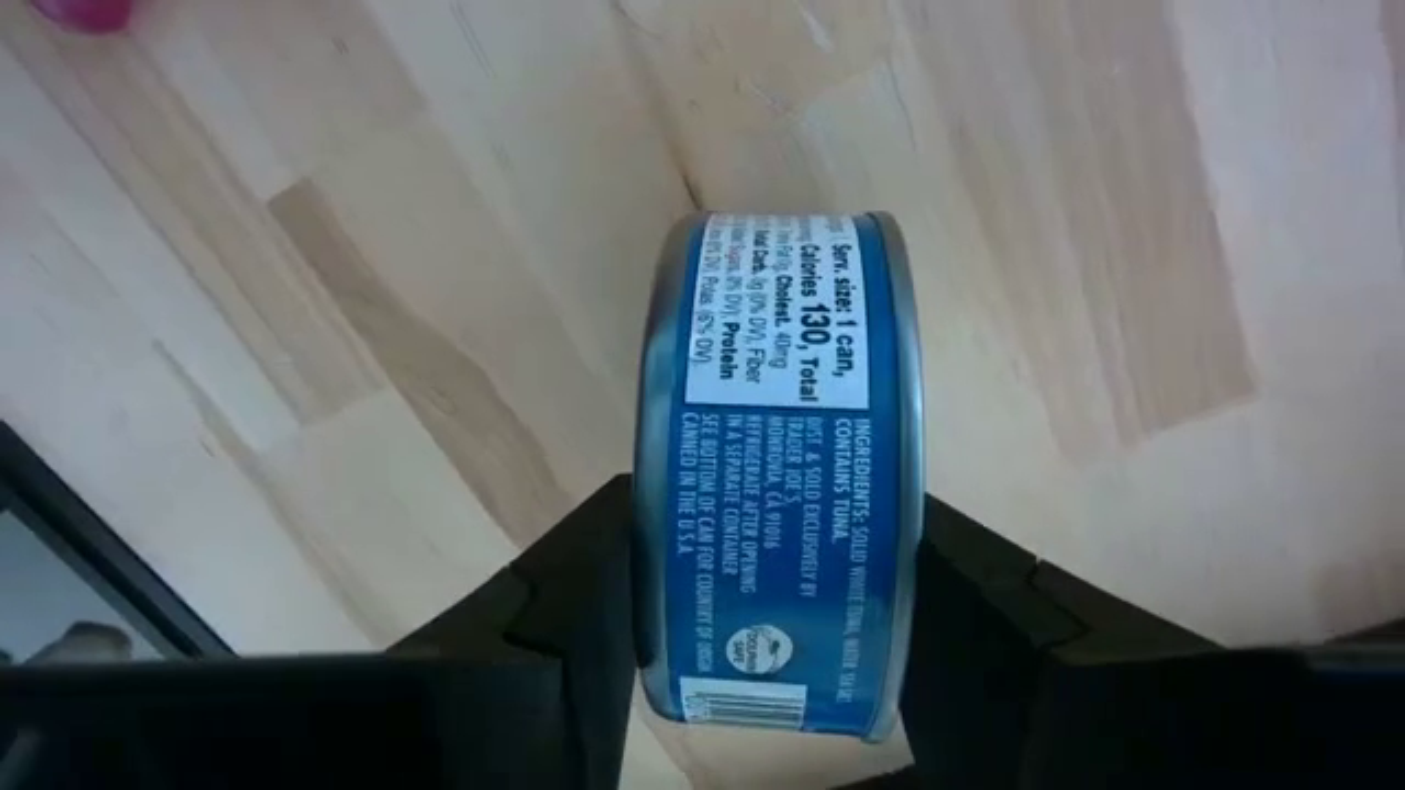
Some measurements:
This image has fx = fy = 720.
The blue tuna can measures 3.2 cm across.
The blue tuna can appears at a camera distance of 8.0 cm.
The longest visible dimension of the blue tuna can is 6.8 cm.
